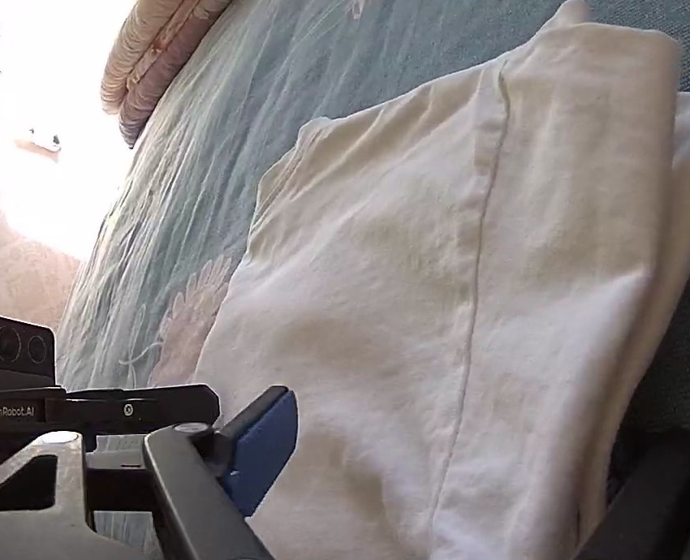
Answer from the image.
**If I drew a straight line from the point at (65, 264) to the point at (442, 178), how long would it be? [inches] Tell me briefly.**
The real-world distance between the point at (65, 264) and the point at (442, 178) is approximately 80.4 inches.

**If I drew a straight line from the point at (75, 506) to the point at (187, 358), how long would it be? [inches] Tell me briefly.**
The real-world distance between the point at (75, 506) and the point at (187, 358) is approximately 13.6 inches.

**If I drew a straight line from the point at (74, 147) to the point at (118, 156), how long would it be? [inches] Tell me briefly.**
The real-world distance between the point at (74, 147) and the point at (118, 156) is approximately 6.9 inches.

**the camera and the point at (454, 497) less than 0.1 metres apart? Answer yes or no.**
no

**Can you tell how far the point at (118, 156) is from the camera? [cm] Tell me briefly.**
From the viewpoint of this photo, the point at (118, 156) is 213.1 centimetres away.

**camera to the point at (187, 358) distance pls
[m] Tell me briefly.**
The range from the camera to the point at (187, 358) is 0.406 metres.

